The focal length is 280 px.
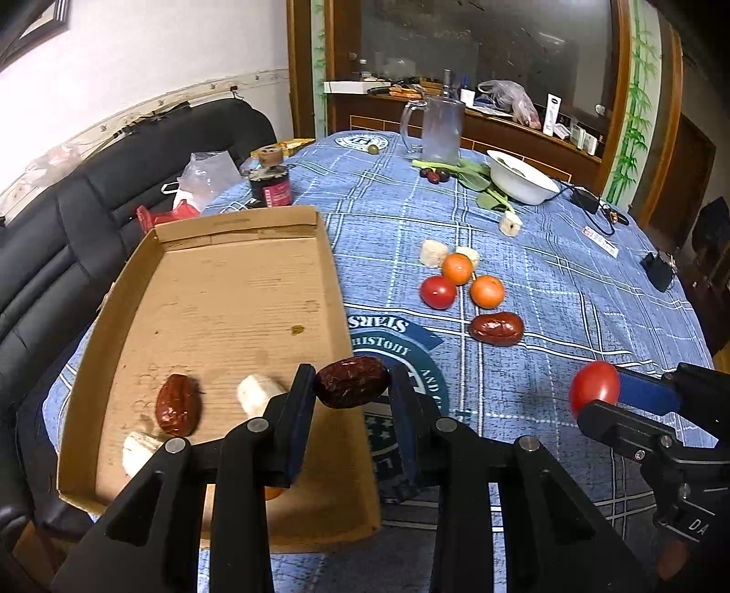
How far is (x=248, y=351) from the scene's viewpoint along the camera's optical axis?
20.4 cm

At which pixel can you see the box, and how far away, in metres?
(237,291), 0.249 metres

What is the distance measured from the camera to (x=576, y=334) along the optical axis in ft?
0.729

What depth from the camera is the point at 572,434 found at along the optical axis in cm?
15.2

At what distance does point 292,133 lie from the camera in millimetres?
1514

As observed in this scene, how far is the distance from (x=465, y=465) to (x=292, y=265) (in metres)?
0.251

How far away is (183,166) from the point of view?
880mm

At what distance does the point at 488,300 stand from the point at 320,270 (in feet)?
0.542

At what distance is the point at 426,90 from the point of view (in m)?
0.934

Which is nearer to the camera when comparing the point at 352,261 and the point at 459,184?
the point at 352,261

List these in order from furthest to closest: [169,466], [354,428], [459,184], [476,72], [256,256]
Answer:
[476,72]
[459,184]
[256,256]
[354,428]
[169,466]

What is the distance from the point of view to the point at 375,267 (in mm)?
286

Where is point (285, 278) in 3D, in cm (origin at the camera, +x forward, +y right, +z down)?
(26.6, -6.3, -2.0)

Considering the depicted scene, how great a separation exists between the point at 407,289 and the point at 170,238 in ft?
0.904

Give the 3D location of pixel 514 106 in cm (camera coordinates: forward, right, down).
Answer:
(71.0, 59.0, -69.8)

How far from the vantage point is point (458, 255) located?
0.261m

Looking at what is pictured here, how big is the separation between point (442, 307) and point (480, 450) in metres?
0.183
